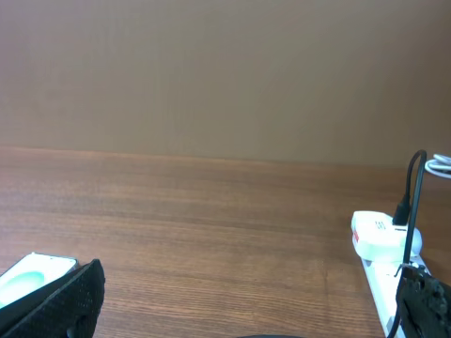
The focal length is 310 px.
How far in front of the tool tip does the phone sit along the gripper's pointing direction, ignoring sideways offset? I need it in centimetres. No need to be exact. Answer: About 18 centimetres
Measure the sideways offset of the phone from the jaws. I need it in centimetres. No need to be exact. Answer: 24 centimetres left
